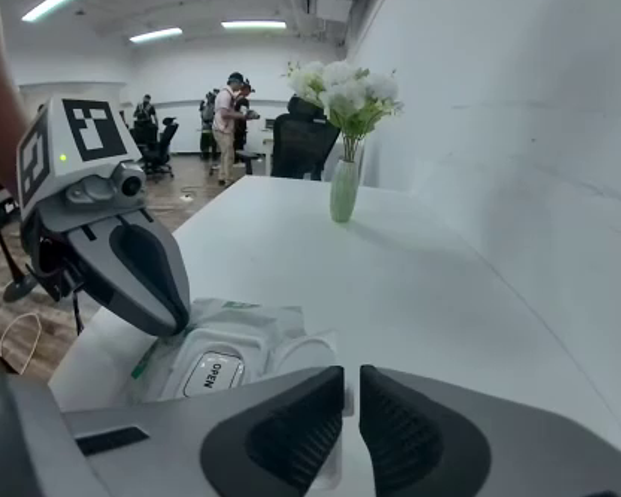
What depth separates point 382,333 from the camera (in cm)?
23.8

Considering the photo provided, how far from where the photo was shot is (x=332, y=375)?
98 mm

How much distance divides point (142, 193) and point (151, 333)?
126 mm

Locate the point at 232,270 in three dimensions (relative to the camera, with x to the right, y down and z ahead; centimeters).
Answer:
(-11.5, 3.2, 33.0)

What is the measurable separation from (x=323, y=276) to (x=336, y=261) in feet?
0.16

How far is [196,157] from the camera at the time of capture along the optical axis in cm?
559.3

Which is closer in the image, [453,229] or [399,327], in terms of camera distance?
[399,327]

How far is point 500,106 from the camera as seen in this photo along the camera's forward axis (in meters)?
0.34

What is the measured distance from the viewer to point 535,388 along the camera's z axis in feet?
0.50

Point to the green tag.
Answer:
(144, 361)

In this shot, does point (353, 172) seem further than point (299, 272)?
Yes

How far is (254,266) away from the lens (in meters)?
0.34

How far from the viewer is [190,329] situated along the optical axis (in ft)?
0.59

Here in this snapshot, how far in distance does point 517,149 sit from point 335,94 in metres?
0.36

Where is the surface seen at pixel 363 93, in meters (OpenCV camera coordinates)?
(0.074, -0.239, 0.301)

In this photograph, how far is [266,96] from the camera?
4680 millimetres

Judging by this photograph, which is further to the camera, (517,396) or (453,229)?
(453,229)

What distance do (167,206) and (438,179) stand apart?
3.21 m
